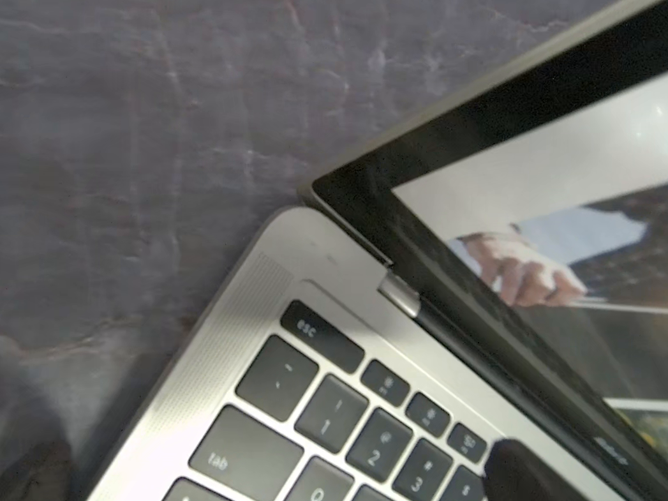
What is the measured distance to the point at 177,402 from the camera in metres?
0.096

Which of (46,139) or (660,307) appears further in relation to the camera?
(660,307)

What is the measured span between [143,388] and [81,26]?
0.075 meters

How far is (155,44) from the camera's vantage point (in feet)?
0.279

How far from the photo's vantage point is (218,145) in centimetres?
9.5

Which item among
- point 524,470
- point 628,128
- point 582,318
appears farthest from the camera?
point 582,318

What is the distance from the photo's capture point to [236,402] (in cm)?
10.3

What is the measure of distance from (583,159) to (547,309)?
0.048 metres

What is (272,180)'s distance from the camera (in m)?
0.103

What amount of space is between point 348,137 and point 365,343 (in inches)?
2.00

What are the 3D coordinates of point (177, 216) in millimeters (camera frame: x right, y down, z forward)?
(-36, -7, 93)

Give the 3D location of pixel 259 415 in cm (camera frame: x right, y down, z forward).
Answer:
(-1.9, 3.8, 10.6)

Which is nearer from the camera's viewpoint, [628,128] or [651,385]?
[628,128]

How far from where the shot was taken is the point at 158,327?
96 mm

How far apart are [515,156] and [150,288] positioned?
3.04 inches

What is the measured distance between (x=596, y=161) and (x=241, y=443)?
0.091 meters

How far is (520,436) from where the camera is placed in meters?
0.150

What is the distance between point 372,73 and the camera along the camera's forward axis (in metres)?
0.113

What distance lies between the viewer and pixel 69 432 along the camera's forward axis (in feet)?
0.296

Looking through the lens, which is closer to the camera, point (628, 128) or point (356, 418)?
point (628, 128)

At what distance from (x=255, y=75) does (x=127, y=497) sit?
0.310 ft

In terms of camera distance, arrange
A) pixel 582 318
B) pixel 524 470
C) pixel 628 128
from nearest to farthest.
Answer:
pixel 628 128, pixel 524 470, pixel 582 318

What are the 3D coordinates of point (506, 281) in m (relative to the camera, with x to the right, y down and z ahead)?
(0.039, 0.006, 0.109)
